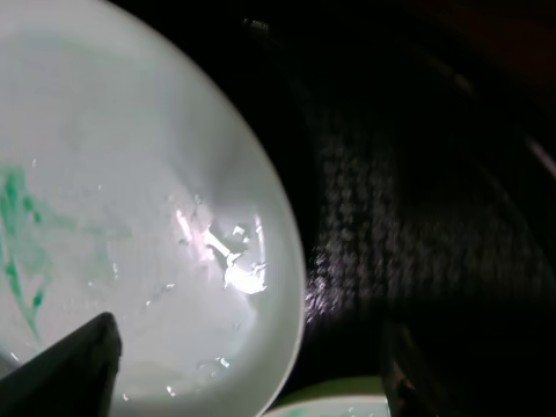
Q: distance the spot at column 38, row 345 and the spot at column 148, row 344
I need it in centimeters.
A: Around 5.8 centimeters, point to point.
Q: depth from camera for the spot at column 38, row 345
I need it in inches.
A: The camera is 6.3 inches from the spot at column 38, row 345.
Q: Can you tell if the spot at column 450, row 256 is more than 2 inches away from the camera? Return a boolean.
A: True
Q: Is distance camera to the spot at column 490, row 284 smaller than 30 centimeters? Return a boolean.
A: True
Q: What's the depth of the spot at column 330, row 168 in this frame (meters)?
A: 0.120 meters from the camera.
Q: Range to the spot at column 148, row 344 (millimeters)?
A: About 149 millimeters.
